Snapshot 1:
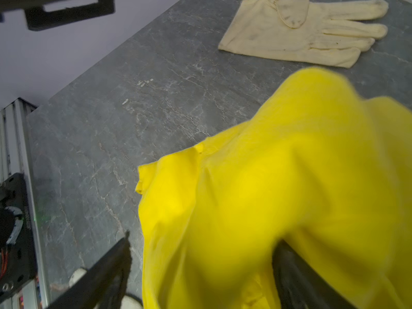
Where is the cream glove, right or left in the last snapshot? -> right
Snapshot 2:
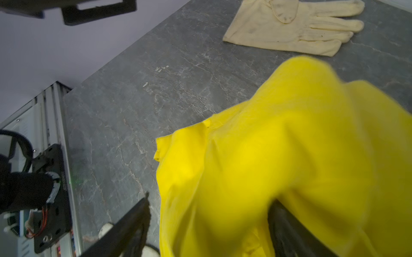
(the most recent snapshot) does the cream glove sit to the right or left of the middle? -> right
